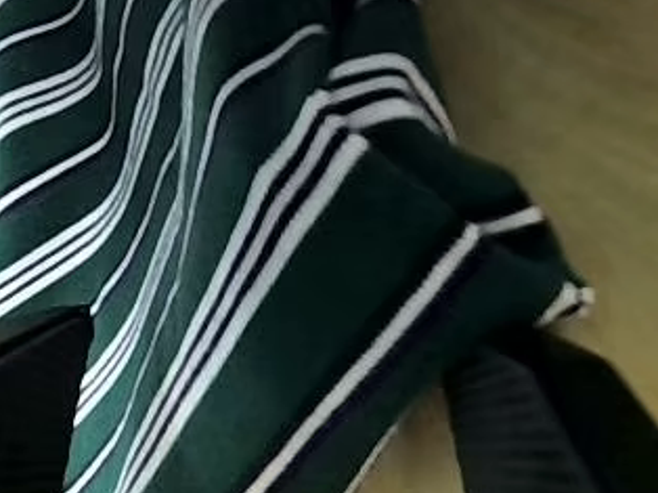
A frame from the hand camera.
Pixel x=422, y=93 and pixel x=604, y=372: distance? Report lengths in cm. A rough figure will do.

The distance from pixel x=422, y=93 to pixel x=604, y=372 is 4cm.

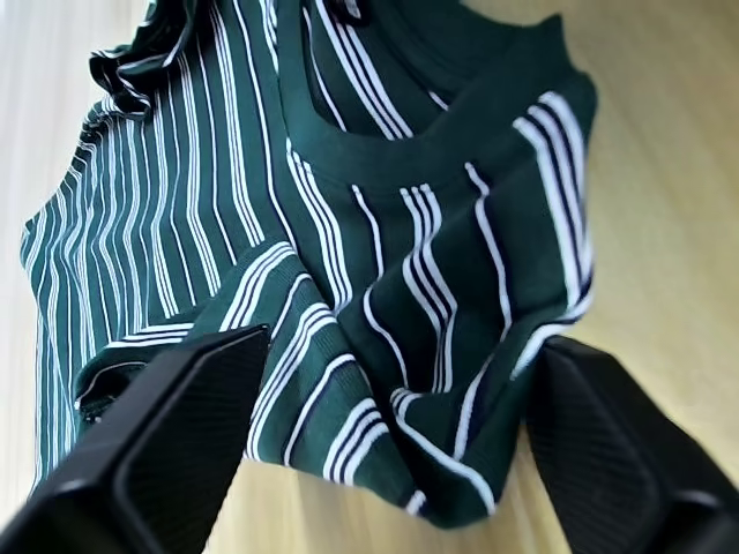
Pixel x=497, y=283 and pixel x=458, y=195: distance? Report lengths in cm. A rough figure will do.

The distance from pixel x=497, y=283 to pixel x=458, y=195 is 3cm.

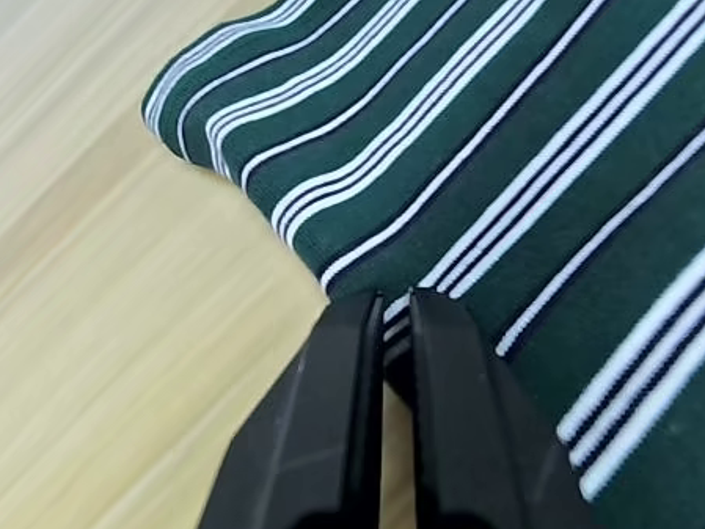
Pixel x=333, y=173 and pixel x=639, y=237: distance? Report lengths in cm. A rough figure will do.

The distance from pixel x=333, y=173 to pixel x=639, y=237 is 7cm.

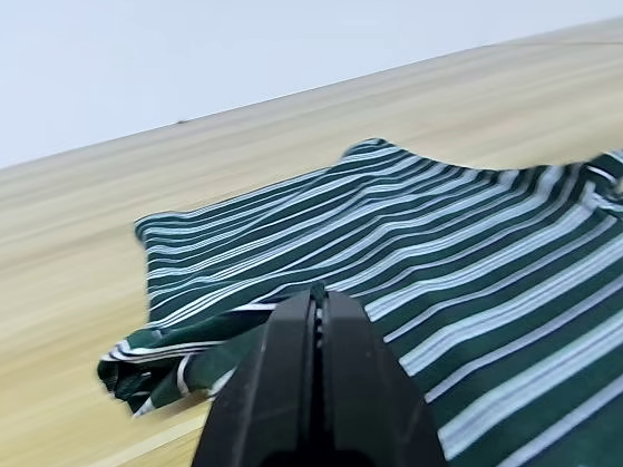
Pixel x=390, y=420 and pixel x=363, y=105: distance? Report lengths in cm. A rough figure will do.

The distance from pixel x=390, y=420 to pixel x=363, y=105 is 60cm.

